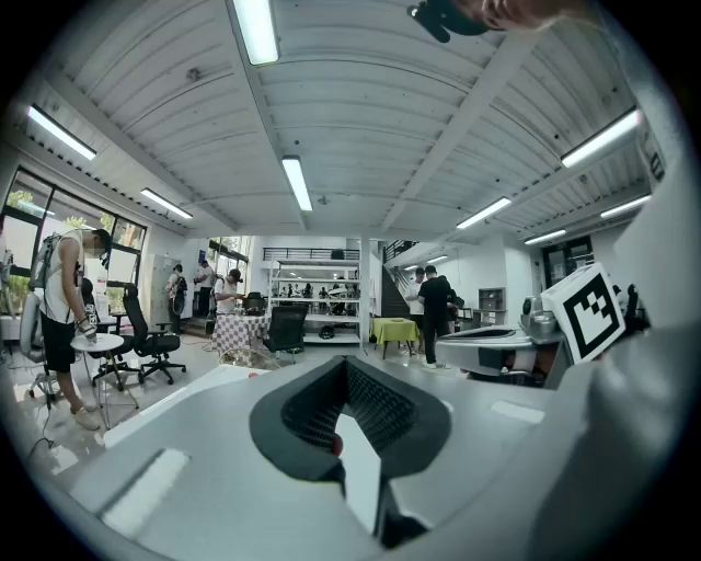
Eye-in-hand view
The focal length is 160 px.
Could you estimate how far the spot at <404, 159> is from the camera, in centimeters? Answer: Approx. 190.8 cm.
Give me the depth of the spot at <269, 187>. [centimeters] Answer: Approx. 253.7 cm.
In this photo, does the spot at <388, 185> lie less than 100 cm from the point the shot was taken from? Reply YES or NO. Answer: NO.
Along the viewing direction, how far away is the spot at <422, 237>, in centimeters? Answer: Approx. 428.1 cm.
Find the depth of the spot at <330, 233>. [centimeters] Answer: Approx. 411.3 cm.
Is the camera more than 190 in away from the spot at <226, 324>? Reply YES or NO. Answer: NO.
